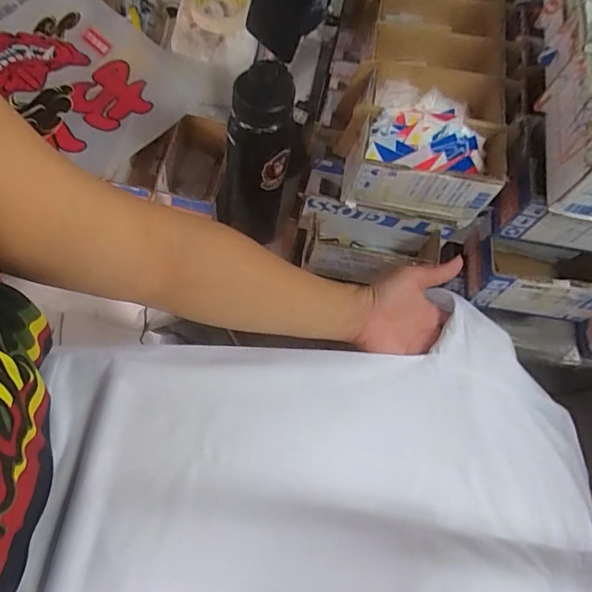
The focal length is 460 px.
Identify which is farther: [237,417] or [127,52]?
[127,52]

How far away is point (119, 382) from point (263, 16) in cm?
49.7

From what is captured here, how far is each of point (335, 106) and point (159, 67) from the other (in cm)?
29.0

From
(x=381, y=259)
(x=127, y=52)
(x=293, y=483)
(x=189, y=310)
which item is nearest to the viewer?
(x=189, y=310)

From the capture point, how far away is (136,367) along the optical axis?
1.547 ft

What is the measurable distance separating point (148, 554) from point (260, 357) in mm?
231

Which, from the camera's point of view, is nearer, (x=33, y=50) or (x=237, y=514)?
(x=237, y=514)

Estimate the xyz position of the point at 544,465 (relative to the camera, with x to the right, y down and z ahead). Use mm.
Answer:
(254, 180, 497)

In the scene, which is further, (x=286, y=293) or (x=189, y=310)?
(x=286, y=293)

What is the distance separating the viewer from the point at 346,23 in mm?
804

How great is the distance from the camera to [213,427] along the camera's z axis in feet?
1.50

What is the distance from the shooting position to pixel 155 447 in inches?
17.32

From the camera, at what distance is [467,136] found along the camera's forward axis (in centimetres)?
56.4

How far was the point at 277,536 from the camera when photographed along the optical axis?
1.395ft

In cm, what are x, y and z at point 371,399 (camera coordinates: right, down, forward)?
(7.6, 11.2, 48.7)

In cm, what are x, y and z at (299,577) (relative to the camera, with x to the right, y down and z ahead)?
(0.2, 26.9, 41.1)

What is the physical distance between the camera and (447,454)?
0.48m

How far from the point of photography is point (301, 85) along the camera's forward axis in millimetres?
792

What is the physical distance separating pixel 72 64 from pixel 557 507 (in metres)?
0.91

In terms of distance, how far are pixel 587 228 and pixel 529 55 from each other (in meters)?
0.22

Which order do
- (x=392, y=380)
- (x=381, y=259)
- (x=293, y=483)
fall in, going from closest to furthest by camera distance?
(x=293, y=483) < (x=392, y=380) < (x=381, y=259)

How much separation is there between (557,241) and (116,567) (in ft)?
1.98

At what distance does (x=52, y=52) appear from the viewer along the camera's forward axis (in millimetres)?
753
